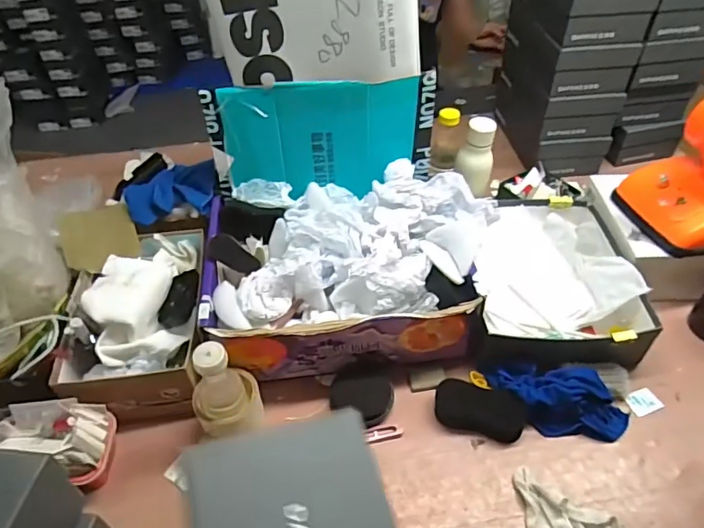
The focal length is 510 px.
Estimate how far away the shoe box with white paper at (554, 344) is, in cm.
86.1
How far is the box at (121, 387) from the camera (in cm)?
79.2
